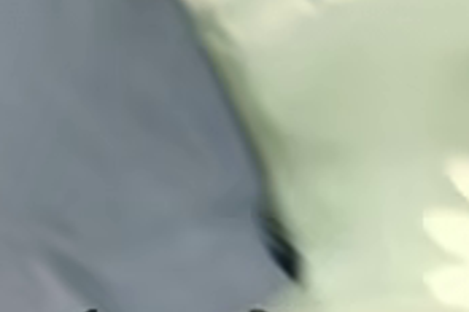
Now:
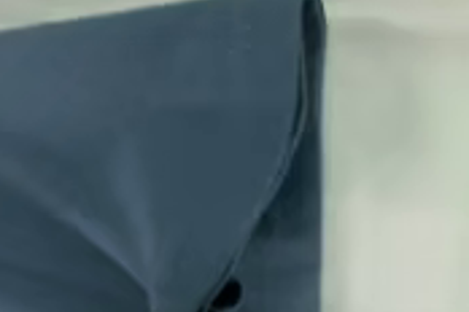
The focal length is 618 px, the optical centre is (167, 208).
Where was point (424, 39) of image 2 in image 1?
out of view
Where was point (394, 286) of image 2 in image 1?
out of view
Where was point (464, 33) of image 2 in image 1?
out of view
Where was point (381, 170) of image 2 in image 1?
out of view
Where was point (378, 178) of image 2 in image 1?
out of view
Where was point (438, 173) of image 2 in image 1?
out of view
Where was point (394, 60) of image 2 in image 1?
out of view
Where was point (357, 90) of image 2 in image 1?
out of view
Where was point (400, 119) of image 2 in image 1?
out of view
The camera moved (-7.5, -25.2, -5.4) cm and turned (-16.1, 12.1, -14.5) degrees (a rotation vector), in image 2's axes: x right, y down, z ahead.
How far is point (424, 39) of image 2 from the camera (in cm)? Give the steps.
Same point in image 1: out of view, so can't triangulate
Estimated depth: about 17.1 cm
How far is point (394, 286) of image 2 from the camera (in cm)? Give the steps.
Same point in image 1: out of view, so can't triangulate
Estimated depth: about 20.1 cm
